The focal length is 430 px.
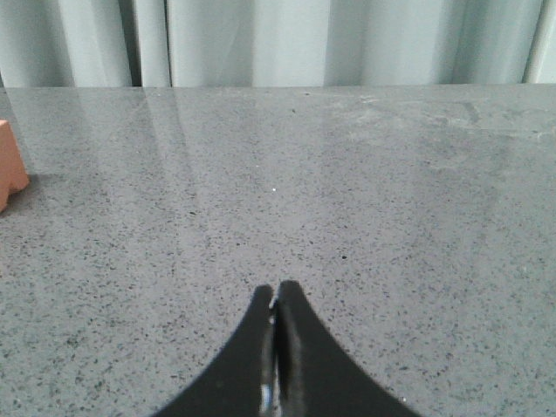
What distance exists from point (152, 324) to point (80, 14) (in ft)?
1.741

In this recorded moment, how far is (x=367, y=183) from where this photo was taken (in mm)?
380

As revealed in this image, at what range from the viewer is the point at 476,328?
23.8 centimetres

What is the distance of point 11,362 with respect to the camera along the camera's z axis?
0.724 ft

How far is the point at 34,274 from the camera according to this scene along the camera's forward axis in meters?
0.278

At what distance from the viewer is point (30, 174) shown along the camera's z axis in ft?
1.318

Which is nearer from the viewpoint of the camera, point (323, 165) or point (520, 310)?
point (520, 310)

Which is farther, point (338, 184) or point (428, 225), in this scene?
point (338, 184)

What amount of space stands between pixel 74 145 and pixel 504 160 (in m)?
0.437

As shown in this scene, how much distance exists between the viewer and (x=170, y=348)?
0.228 m

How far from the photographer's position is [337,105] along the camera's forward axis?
566mm

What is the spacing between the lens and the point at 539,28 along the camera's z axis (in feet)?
2.007

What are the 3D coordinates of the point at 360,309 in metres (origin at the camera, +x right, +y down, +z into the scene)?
(0.047, 0.058, 0.251)

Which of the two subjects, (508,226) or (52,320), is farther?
(508,226)

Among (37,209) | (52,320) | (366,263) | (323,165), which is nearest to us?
(52,320)

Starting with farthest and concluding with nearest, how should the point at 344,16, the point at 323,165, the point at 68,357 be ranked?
the point at 344,16 > the point at 323,165 > the point at 68,357

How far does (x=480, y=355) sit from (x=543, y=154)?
28.9cm

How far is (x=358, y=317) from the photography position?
0.246 metres

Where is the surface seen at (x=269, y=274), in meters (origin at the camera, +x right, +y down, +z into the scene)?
(-0.006, 0.042, 0.277)

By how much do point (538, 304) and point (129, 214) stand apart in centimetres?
28.6

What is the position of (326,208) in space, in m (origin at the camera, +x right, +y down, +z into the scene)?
(0.039, 0.000, 0.345)

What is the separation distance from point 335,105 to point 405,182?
220 millimetres

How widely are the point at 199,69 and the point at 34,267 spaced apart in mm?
435
